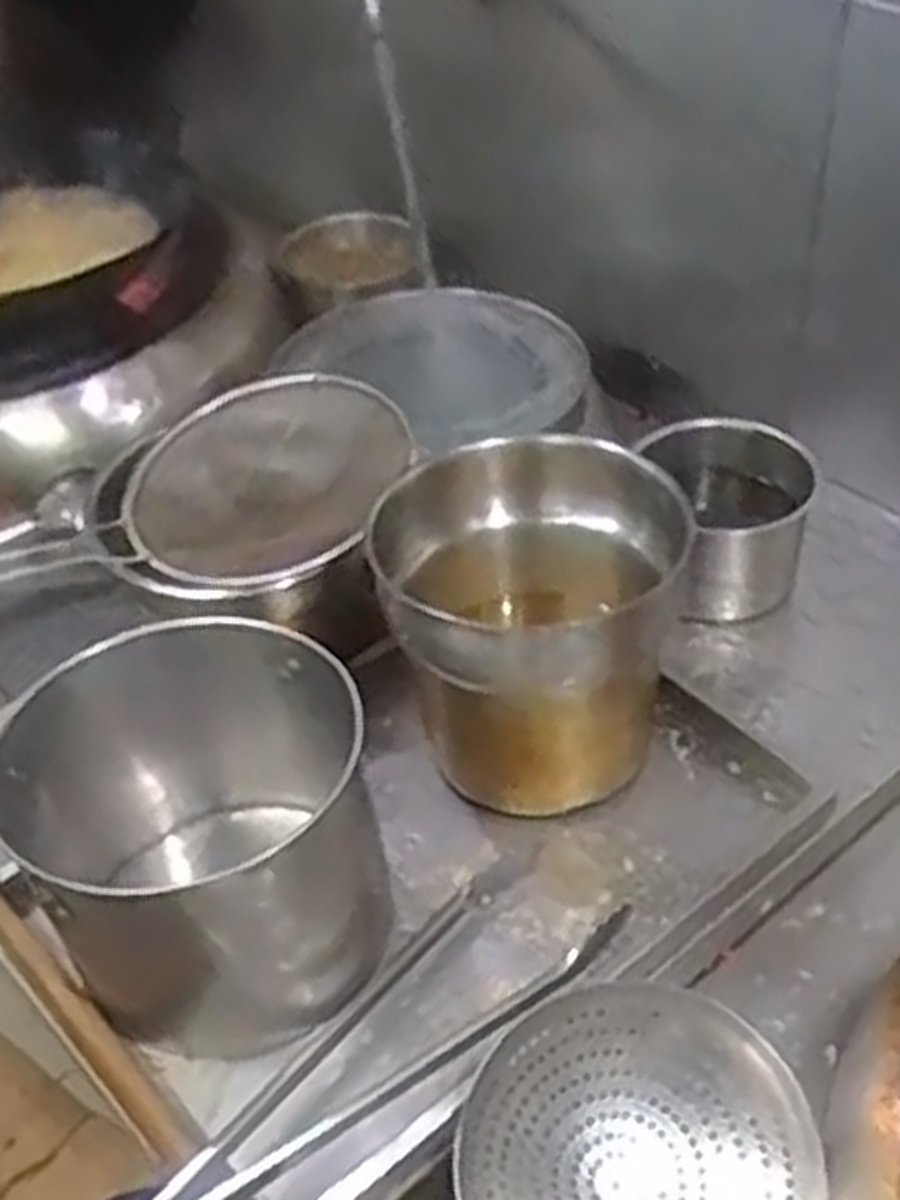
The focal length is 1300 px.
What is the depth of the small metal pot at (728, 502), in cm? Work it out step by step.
Edge pixels: (726, 417), (726, 626)
Actual size ≈ 19.8 cm
Size in the image = 626 − 417 = 209 px
Distance = focal length × actual size ÷ size in the image = 1300 × 19.8 ÷ 209 = 123.2 cm
